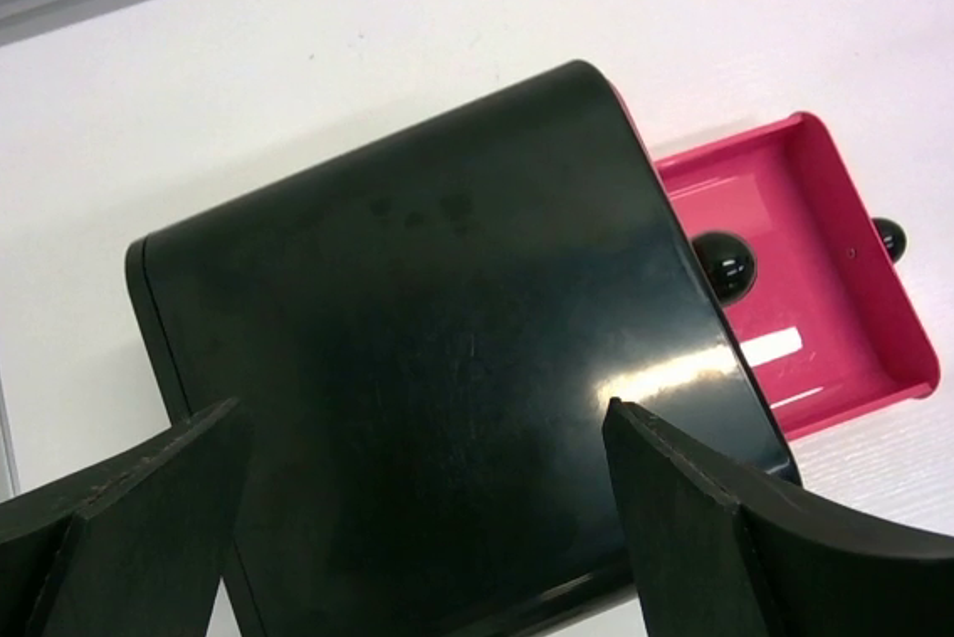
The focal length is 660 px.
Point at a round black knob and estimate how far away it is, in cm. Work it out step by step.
Location: (726, 259)
Opposite edges: (713, 232), (743, 293)
Size in the image = sqrt((743 - 713)**2 + (293 - 232)**2) = 68 px
Actual size ~ 2.5 cm
Distance from the camera = focal length * actual size / size in the image = 660 * 2.5 / 68 = 24.3 cm
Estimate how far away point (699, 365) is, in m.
0.22
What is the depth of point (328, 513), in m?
0.22
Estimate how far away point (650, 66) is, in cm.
43.3
